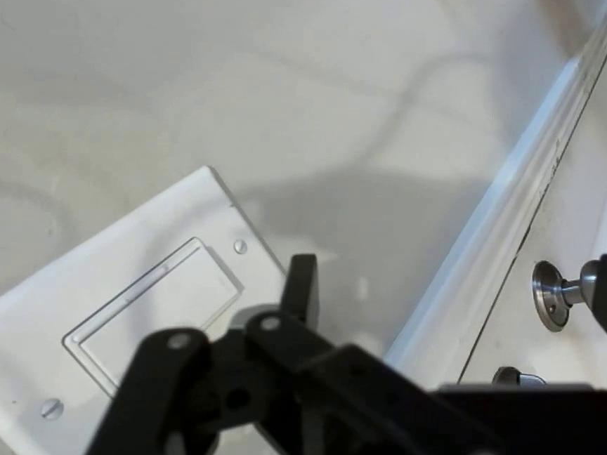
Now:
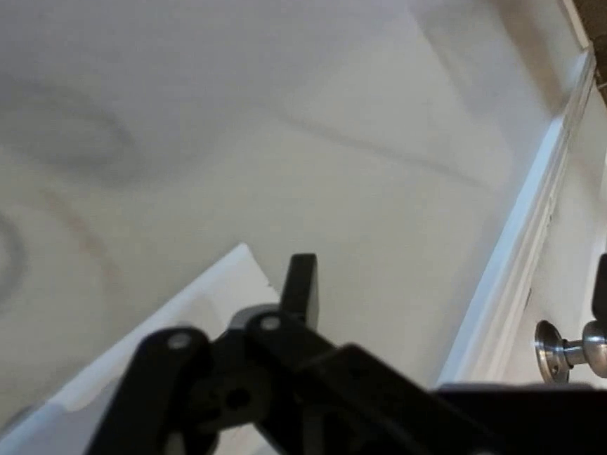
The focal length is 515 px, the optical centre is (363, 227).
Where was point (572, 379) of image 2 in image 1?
[571, 318]
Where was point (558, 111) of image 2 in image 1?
[576, 52]
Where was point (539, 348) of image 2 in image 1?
[537, 288]
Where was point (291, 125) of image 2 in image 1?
[265, 59]
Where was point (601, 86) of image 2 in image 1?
out of view
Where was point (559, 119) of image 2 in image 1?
[575, 60]
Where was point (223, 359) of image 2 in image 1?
on the gripper
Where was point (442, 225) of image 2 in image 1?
[431, 162]
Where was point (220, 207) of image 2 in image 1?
[188, 135]
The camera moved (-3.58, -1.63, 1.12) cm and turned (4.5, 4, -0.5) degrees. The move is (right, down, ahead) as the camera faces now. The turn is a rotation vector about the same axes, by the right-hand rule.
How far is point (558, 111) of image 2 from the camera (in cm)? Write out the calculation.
Match in image 1: (576, 52)
Lens distortion: small
Corrected for the turn = (576, 52) rotated by (-4.5, -4, 0.5) degrees = (532, 101)
Parallax in x = 532 − 558 = -26 px
Pixels from centre = 532 − 363 = 169 px
Depth = (focal length × move right − pixels from centre × move ahead) ÷ parallax = (515 × (-3.58) − 169 × 1.12) ÷ (-26) = (-1843.7 − 189.28) ÷ (-26) = -2032.98 ÷ (-26) = 78.2 cm
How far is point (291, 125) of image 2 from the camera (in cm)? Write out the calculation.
Match in image 1: (265, 59)
Lens distortion: small
Corrected for the turn = (265, 59) rotated by (-4.5, -4, 0.5) degrees = (231, 100)
Parallax in x = 231 − 291 = -60 px
Pixels from centre = 231 − 363 = -132 px
Depth = (focal length × move right − pixels from centre × move ahead) ÷ parallax = (515 × (-3.58) − (-132) × 1.12) ÷ (-60) = (-1843.7 − (-147.84)) ÷ (-60) = -1695.86 ÷ (-60) = 28.3 cm
